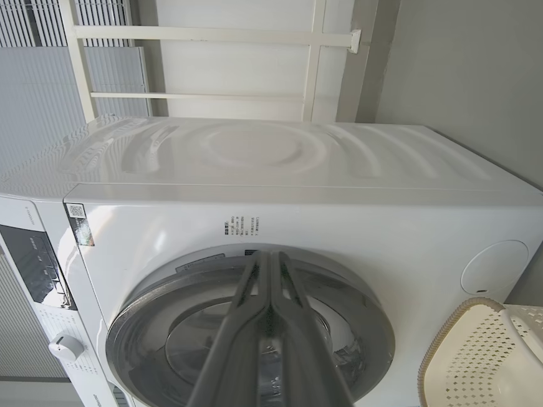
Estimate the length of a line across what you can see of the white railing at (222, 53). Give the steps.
True span ≈ 79.3 cm
Edge pixels: (70, 53), (319, 53)
Span in pixels = 319 - 70 = 249 px
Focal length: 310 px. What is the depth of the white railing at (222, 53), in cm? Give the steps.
Depth = focal length * true span / span in pixels = 310 * 79.3 / 249 = 98.7 cm
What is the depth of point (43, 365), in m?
1.79
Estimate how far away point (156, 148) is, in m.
0.52
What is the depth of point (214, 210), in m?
0.39
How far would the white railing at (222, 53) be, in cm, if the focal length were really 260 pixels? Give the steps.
Depth = focal length * true span / span in pixels = 260 * 79.3 / 249 = 82.8 cm
